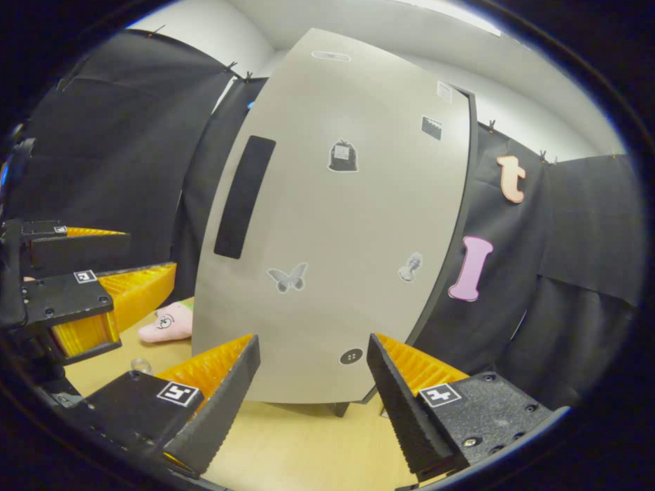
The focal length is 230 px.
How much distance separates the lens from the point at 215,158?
0.721 meters

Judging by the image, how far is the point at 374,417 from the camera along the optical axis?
41.3 cm

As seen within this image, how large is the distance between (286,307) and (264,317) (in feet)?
0.100

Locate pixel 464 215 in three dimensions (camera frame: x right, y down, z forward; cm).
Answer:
(21.6, -5.4, 30.2)

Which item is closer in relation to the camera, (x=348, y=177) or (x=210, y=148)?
(x=348, y=177)

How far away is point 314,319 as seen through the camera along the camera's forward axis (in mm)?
259

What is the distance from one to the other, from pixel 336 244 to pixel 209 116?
926mm

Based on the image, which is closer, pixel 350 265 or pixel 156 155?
pixel 350 265

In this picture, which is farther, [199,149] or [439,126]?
[199,149]

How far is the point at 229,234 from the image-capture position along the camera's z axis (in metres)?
0.210

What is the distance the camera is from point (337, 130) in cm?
22.1

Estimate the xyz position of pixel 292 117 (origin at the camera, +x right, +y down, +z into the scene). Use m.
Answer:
(-0.034, -0.158, 0.202)

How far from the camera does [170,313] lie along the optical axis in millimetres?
468

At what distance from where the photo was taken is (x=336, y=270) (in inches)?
9.97

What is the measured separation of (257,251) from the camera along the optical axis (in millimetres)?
222

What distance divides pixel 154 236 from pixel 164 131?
0.473 meters

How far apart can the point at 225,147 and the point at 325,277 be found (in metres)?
0.770
